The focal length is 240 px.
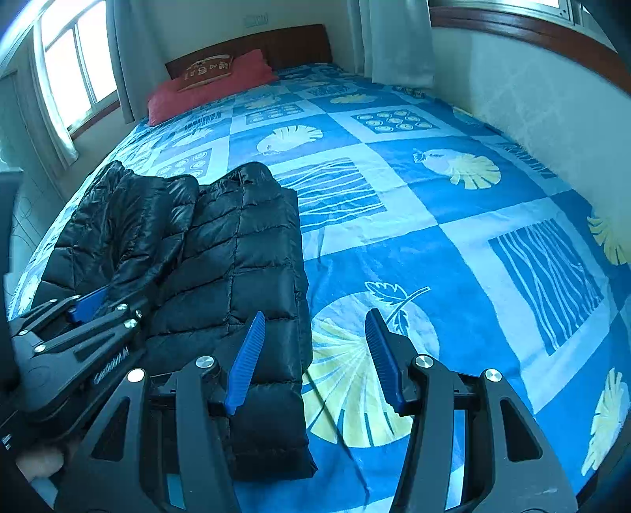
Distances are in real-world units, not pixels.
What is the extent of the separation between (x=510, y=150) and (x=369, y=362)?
47.9 centimetres

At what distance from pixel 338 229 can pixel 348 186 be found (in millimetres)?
80

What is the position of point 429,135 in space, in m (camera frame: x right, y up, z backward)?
(0.215, 0.228, -0.383)

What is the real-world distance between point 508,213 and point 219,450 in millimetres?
339

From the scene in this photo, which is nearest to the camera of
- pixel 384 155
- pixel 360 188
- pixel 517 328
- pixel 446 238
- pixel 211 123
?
pixel 517 328

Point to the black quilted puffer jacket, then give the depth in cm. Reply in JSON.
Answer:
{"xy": [245, 253], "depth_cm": 17.6}

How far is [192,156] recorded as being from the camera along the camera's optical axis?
474 millimetres

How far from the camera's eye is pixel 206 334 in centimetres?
13.9

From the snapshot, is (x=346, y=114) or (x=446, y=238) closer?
(x=446, y=238)

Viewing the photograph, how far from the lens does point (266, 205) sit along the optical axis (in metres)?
0.208

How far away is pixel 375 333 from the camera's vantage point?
97 millimetres

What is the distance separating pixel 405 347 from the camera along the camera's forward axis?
3.22 inches

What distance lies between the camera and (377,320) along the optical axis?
101mm

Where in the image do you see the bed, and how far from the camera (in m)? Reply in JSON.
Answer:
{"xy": [454, 245], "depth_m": 0.216}

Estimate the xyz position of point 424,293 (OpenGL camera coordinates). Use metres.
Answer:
(0.092, -0.032, -0.191)

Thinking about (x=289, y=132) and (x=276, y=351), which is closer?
(x=276, y=351)

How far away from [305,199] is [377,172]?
0.357 ft

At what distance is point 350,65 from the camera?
1.028 meters

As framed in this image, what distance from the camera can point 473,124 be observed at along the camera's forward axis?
16.18 inches
